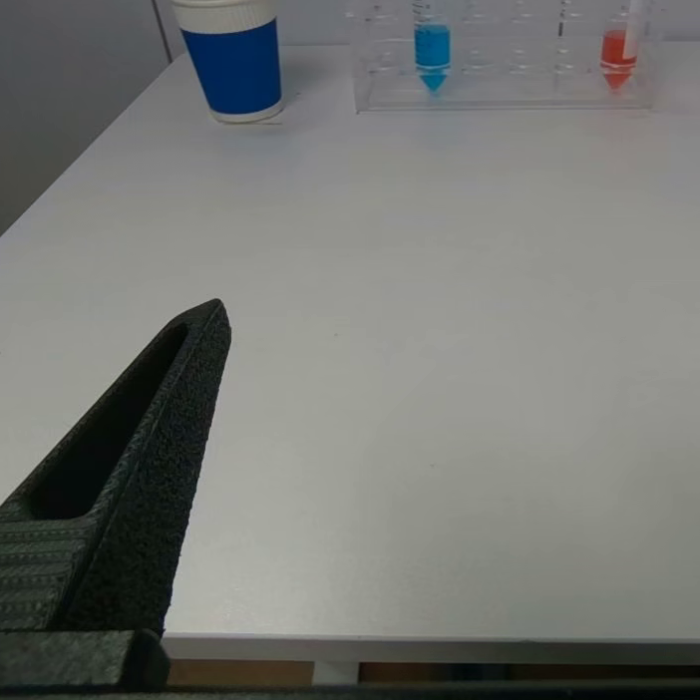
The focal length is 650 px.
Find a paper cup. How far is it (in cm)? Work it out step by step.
Position in the image: (239, 75)
Edges: (190, 53), (277, 48)
Apparent span = √((277 - 190)² + (53 - 48)²) = 87 px
Real span ≈ 6.3 cm
Depth = focal length × real span / apparent span = 650 × 6.3 / 87 = 47.1 cm
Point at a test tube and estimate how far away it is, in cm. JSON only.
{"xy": [430, 20], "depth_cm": 49.9}
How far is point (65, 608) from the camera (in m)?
0.06
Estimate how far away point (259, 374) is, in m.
0.30
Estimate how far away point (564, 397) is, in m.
0.28
